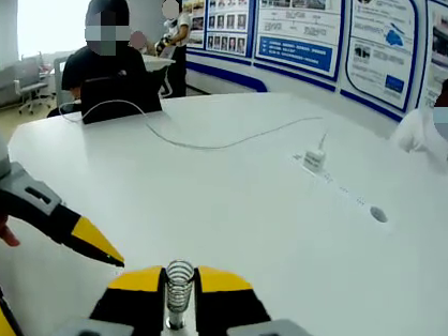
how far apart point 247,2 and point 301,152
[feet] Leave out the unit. 9.6
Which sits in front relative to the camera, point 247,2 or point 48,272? point 48,272
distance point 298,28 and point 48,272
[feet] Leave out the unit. 8.8
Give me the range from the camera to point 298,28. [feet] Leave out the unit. 6.7
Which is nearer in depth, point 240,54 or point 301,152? point 301,152
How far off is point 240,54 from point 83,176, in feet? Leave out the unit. 10.1
